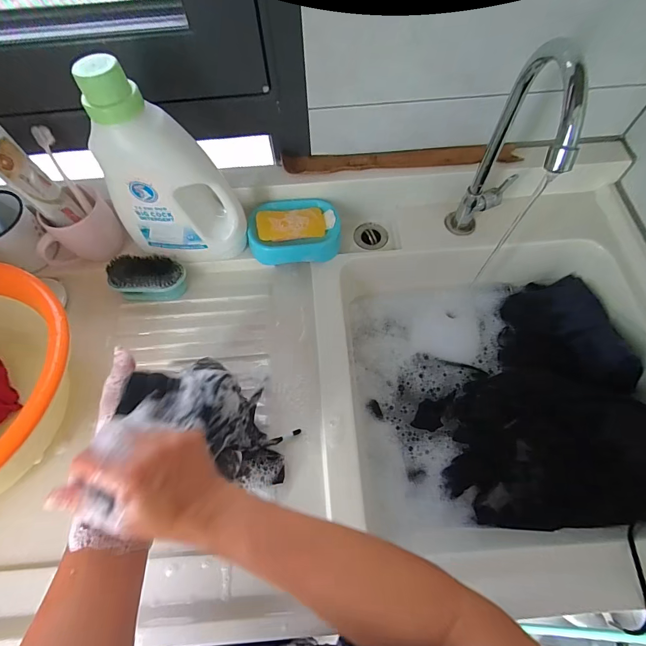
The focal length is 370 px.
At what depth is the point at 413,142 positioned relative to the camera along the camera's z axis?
1.885 feet

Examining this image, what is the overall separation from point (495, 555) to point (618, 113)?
67.8 cm

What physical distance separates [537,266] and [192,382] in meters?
0.587

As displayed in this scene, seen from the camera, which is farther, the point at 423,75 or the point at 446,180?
the point at 446,180

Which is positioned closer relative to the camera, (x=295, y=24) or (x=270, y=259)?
(x=295, y=24)

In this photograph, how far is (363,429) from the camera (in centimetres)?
57.4

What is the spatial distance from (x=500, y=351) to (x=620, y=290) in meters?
0.193

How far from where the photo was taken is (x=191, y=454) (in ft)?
0.999

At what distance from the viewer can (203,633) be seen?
0.392m

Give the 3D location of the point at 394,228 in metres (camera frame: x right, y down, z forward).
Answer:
(0.122, -0.162, 0.636)

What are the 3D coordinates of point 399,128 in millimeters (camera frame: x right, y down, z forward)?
(116, -293, 558)

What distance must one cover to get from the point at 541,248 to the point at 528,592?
0.489 m

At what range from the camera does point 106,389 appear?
0.354 metres

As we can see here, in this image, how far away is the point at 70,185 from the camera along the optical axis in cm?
53.5

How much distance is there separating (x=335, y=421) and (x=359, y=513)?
0.359 feet

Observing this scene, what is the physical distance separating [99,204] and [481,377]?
64.8 cm

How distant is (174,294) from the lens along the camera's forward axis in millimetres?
593

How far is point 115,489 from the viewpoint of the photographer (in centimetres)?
27.5

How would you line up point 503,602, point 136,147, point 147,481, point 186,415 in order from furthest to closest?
1. point 503,602
2. point 136,147
3. point 186,415
4. point 147,481

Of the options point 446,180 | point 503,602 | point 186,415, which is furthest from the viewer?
point 446,180

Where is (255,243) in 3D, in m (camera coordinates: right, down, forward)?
(-0.105, -0.123, 0.573)

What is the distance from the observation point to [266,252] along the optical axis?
57.7cm

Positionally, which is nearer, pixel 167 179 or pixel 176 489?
pixel 176 489
